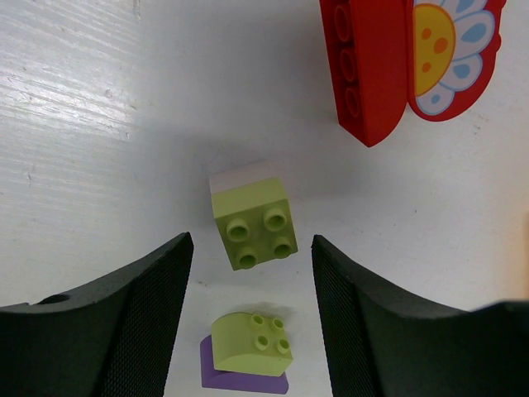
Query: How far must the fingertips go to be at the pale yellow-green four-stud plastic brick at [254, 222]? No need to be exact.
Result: Approximately 17 millimeters.
